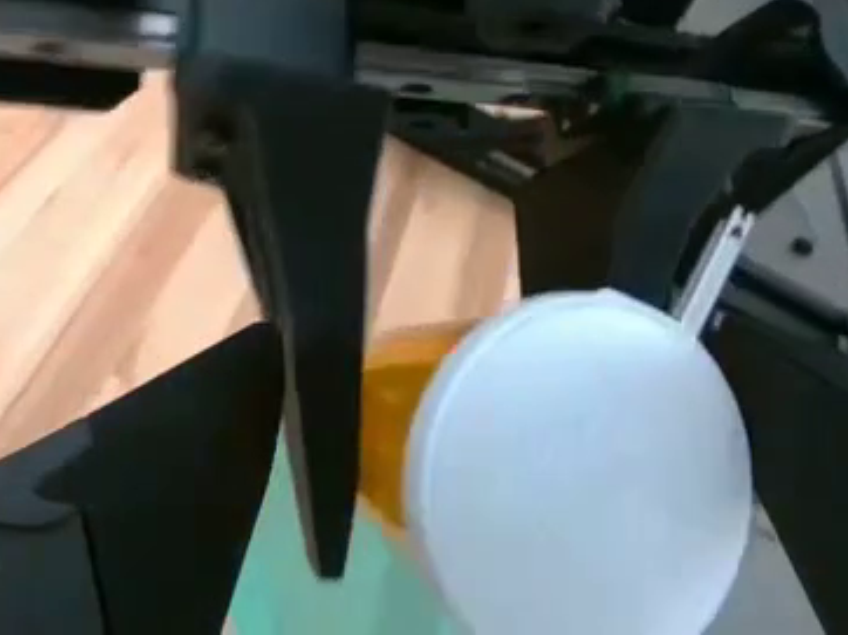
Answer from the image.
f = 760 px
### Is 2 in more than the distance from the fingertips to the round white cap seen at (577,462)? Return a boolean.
true

